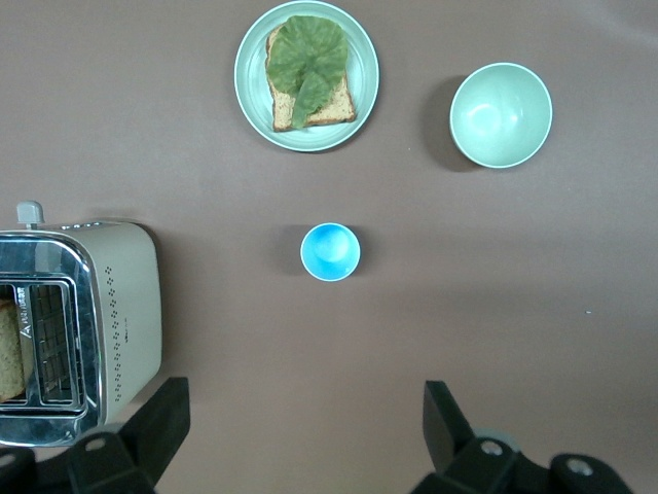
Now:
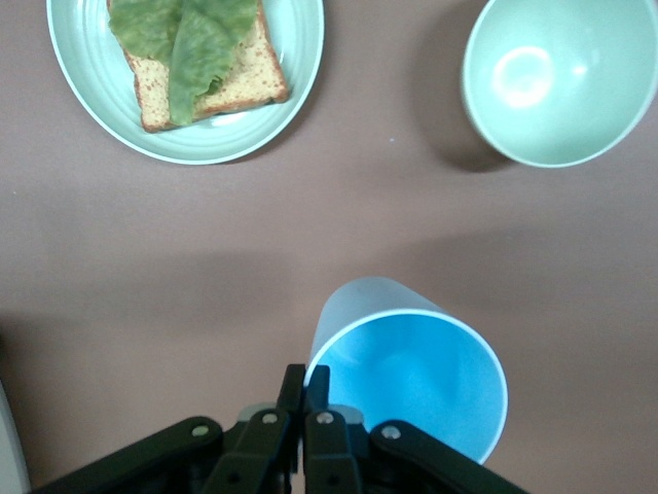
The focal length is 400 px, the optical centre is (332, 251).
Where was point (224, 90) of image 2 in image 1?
[321, 112]
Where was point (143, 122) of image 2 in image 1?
[274, 125]
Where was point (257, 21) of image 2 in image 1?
[343, 78]
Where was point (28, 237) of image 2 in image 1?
[190, 186]
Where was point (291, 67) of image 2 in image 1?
[357, 103]
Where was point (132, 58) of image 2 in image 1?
[274, 91]
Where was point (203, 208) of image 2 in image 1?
[296, 178]
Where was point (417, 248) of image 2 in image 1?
[419, 213]
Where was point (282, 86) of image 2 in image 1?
[352, 113]
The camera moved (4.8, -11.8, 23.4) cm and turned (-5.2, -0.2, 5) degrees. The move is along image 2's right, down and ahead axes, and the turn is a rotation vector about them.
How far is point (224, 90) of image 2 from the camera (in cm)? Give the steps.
Match in image 1: (321, 112)
Lens distortion: small
Without the rotation = (321, 112) rotated by (5.2, 0.2, -5) degrees = (308, 71)
Shift in x = 308 − 224 = 84 px
Pixels from centre = 308 − 332 = -24 px
Depth = (focal length × move right − pixels from centre × move ahead) / shift = (400 × 4.8 − (-24) × 23.4) / 84 = (1920 − (-561.6)) / 84 = 2481.6 / 84 = 29.5 cm
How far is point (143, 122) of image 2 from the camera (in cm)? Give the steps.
Match in image 1: (274, 125)
Lens distortion: small
Without the rotation = (274, 125) rotated by (5.2, 0.2, -5) degrees = (261, 90)
Shift in x = 261 − 143 = 118 px
Pixels from centre = 261 − 332 = -71 px
Depth = (focal length × move right − pixels from centre × move ahead) / shift = (400 × 4.8 − (-71) × 23.4) / 118 = (1920 − (-1661.4)) / 118 = 3581.4 / 118 = 30.4 cm
